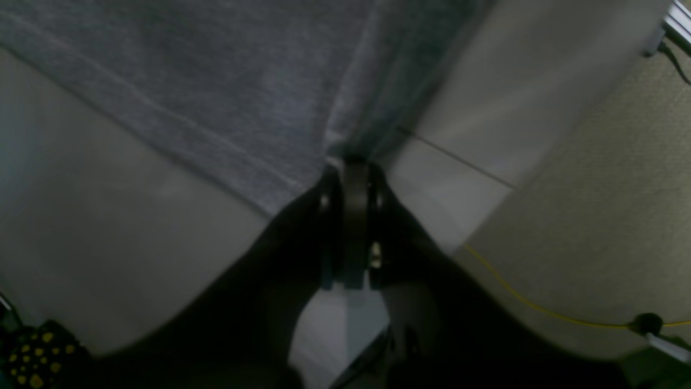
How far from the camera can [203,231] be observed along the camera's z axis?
184 millimetres

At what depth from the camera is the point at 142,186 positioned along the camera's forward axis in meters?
0.18

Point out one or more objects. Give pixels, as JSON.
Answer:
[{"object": "T-shirt", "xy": [216, 91]}, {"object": "yellow cable", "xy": [539, 308]}]
